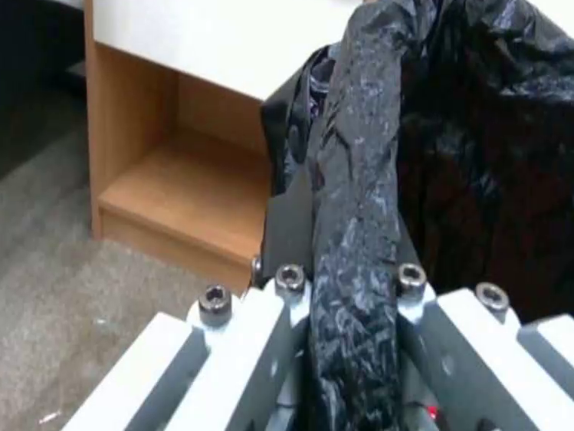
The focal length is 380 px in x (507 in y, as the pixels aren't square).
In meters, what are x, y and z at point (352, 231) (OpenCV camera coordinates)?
(0.017, 0.003, 0.096)

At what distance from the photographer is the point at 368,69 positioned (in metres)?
0.123

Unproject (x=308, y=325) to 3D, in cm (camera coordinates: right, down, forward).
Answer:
(0.5, 2.0, 9.0)

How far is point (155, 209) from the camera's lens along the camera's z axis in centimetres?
65.7

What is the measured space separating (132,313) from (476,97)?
54.7cm

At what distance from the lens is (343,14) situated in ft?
1.504

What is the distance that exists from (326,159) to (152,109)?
2.346ft

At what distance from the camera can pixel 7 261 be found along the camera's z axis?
0.600 m

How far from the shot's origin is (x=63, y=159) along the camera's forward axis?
0.805m

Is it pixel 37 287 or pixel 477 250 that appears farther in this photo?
pixel 37 287

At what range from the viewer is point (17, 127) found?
845 mm

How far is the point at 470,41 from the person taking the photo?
17.5cm

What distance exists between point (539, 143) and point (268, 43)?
1.205ft

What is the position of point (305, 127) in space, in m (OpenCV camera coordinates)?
(0.008, -0.028, 0.157)

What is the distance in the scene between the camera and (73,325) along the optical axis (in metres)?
0.553

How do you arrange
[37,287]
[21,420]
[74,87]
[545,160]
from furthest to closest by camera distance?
[74,87]
[37,287]
[21,420]
[545,160]

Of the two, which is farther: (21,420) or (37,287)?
(37,287)

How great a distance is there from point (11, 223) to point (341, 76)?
0.730m

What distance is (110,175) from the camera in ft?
2.178

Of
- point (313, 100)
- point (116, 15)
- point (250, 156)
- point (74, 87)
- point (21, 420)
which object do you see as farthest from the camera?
point (74, 87)

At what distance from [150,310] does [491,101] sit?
1.793 ft

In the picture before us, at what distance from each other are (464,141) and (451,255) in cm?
5.2

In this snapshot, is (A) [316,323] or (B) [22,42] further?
(B) [22,42]
